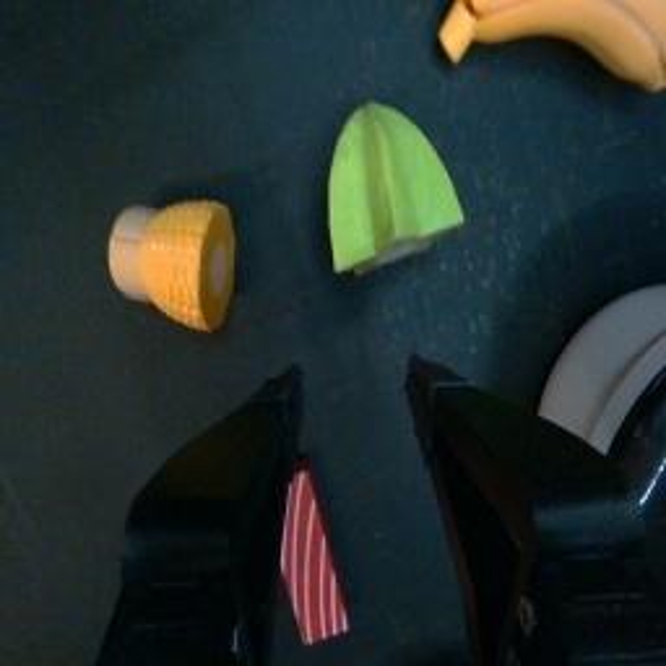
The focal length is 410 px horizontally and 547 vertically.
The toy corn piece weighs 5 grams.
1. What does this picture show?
A black two-fingered gripper is over a dark surface with several toy food pieces and part of a rounded black and pale grey object.
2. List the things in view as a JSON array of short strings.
["toy corn piece", "green toy piece", "toy banana", "red and white striped piece", "rounded black and pale grey object", "black gripper fingers"]
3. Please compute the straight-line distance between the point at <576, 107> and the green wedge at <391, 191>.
10.2 cm.
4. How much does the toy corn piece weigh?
5 grams
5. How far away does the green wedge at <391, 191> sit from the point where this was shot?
14.2 cm.
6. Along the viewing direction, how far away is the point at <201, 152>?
17.4 cm.
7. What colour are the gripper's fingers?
Black
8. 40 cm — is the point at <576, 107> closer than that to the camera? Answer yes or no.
Yes.
